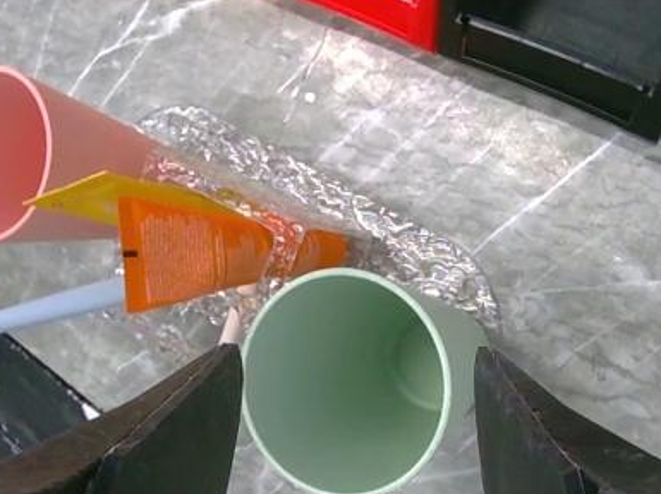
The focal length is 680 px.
Hey, is the green cup within 5 inches of your fingertips right now? (yes/no)
no
